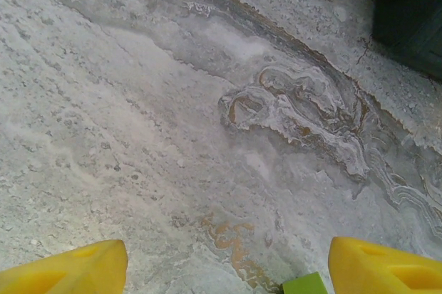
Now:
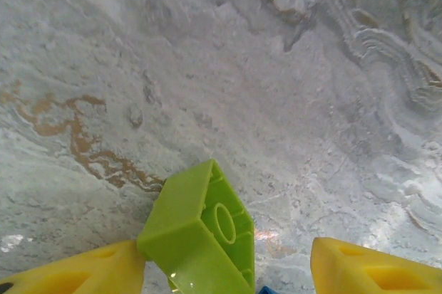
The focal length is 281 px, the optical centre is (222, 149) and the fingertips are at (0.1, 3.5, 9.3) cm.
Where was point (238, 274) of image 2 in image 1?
out of view
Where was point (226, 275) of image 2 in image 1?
out of view
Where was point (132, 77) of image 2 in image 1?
[270, 213]
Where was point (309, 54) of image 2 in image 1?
[366, 201]
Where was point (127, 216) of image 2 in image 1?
out of view
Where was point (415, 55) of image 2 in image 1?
[431, 203]
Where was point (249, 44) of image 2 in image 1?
[333, 194]
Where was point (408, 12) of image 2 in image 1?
[423, 175]
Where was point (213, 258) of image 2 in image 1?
out of view
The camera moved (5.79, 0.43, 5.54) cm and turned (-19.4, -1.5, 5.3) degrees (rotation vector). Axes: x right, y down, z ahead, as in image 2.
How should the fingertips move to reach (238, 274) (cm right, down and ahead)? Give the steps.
In image 1: out of view, so can't triangulate
Estimated depth ≈ 7.6 cm
Right of the camera = (x − centre x) × depth ÷ focal length = (238 − 222) × 7.6 ÷ 281 = 0.4 cm
Down from the camera = (y − centre y) × depth ÷ focal length = (274 − 149) × 7.6 ÷ 281 = 3.4 cm
Offset = (right, down, depth) − fingertips = (0.4, 3.4, 7.6) − (0.1, 3.5, 9.3) = (0.3, -0.1, -1.7) cm
If I closed now, would that point be between the fingertips? yes
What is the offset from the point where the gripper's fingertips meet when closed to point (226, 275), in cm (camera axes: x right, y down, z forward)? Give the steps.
In image 1: out of view, so can't triangulate
Estimated depth ≈ 7.6 cm
Right of the camera = (x − centre x) × depth ÷ focal length = (226 − 222) × 7.6 ÷ 281 = 0.1 cm
Down from the camera = (y − centre y) × depth ÷ focal length = (275 − 149) × 7.6 ÷ 281 = 3.4 cm
Offset = (right, down, depth) − fingertips = (0.1, 3.4, 7.6) − (0.1, 3.5, 9.3) = (0.0, -0.1, -1.7) cm
If I closed now, would that point be between the fingertips? yes
